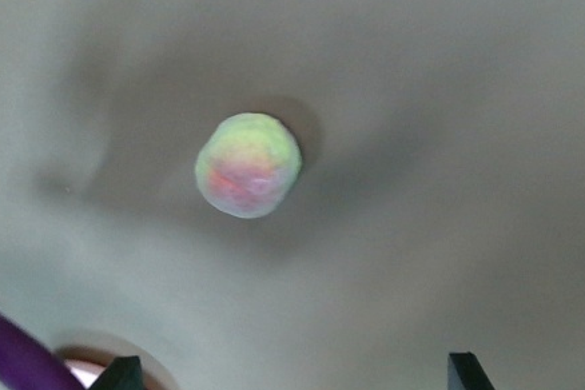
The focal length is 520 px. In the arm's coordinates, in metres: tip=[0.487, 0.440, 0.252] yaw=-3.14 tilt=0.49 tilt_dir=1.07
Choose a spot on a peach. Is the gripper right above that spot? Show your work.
Peach: pixel (249, 163)
Going straight down, the gripper lands at: (396, 87)
Offset right in the image ≈ -0.093 m
Offset up in the image ≈ -0.042 m
Image right, in the arm's axes = (cos(yaw), sin(yaw)) = (cos(-3.14), sin(-3.14)) = (-1.000, -0.002)
Image up, in the arm's axes = (-sin(yaw), cos(yaw)) = (0.002, -1.000)
Move = offset right × image right + offset up × image up = -0.093 × (-1.000, -0.002) + (-0.042) × (0.002, -1.000) = (0.093, 0.042) m
Goal = tip + move = (0.487, 0.440) + (0.093, 0.042) = (0.580, 0.482) m
Length of the move = √(0.093² + 0.042²) = 0.102 m
Lined up (within 0.02 m)? 0.102 ≥ 0.02, so no
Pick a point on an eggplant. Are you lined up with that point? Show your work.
Eggplant: pixel (15, 359)
Going straight down, the gripper lands at: (396, 87)
Offset right in the image ≈ -0.264 m
Offset up in the image ≈ -0.189 m
Image right, in the arm's axes = (cos(yaw), sin(yaw)) = (cos(-3.14), sin(-3.14)) = (-1.000, -0.002)
Image up, in the arm's axes = (-sin(yaw), cos(yaw)) = (0.002, -1.000)
Move = offset right × image right + offset up × image up = -0.264 × (-1.000, -0.002) + (-0.189) × (0.002, -1.000) = (0.264, 0.190) m
Goal = tip + move = (0.487, 0.440) + (0.264, 0.190) = (0.751, 0.630) m
Length of the move = √(0.264² + 0.190²) = 0.325 m
Lined up (within 0.02 m)? 0.325 ≥ 0.02, so no
